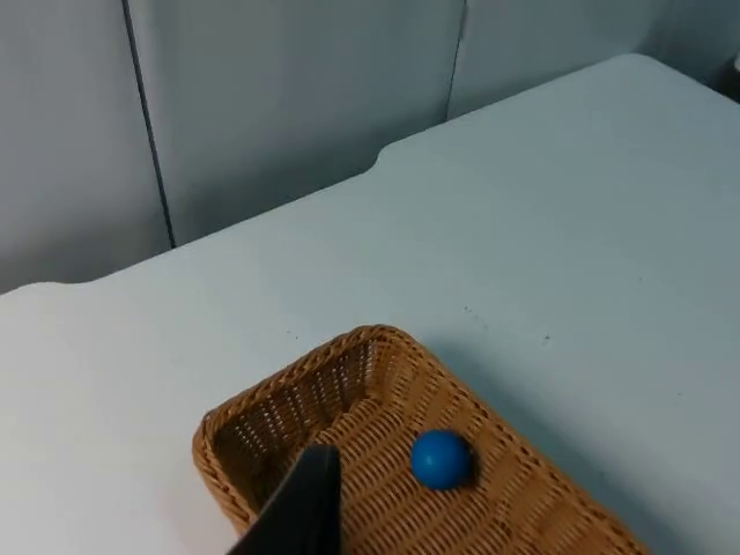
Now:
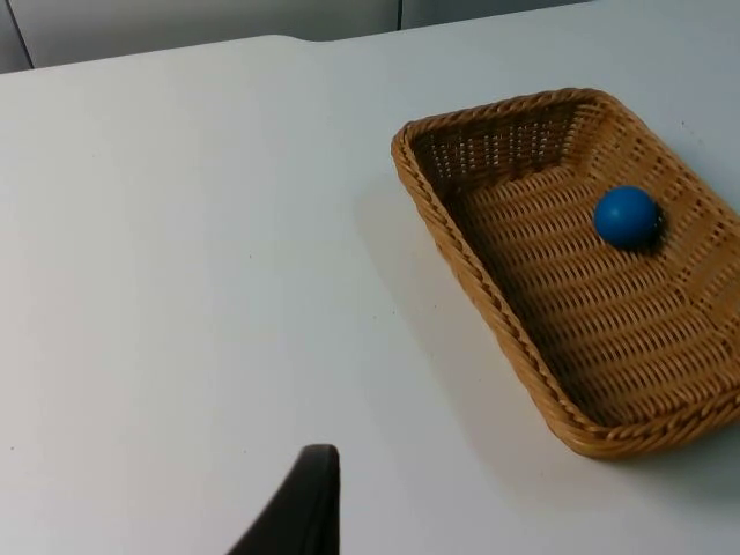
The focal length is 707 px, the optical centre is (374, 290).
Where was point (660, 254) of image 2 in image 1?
[479, 486]
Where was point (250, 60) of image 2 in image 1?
[10, 328]
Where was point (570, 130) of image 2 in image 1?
[368, 363]
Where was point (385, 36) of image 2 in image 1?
[158, 261]
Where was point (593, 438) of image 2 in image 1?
out of view
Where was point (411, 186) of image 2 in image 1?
[223, 501]
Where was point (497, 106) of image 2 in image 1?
[293, 370]
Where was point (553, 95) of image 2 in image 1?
[343, 341]
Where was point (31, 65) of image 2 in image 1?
out of view
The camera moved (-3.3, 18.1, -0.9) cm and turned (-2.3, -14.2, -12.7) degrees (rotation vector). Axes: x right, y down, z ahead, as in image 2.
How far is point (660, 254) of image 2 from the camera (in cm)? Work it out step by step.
Match in image 1: (479, 486)
Lens distortion: small
Without the rotation = (479, 486) rotated by (2.3, 14.2, 12.7) degrees = (618, 506)
Shift in y = 506 − 254 = 252 px
Pixels from centre = 506 − 290 = 216 px
Depth = (focal length × move down − pixels from centre × move ahead) ÷ shift = (707 × 18.1 − 216 × (-0.9)) ÷ 252 = (12796.7 − (-194.4)) ÷ 252 = 12991.1 ÷ 252 = 51.6 cm
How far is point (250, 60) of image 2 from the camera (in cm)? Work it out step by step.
Match in image 1: (10, 328)
Lens distortion: small
Without the rotation = (10, 328) rotated by (2.3, 14.2, 12.7) degrees = (212, 242)
Shift in y = 242 − 60 = 182 px
Pixels from centre = 242 − 290 = -48 px
Depth = (focal length × move down − pixels from centre × move ahead) ÷ shift = (707 × 18.1 − (-48) × (-0.9)) ÷ 182 = (12796.7 − 43.2) ÷ 182 = 12753.5 ÷ 182 = 70.1 cm
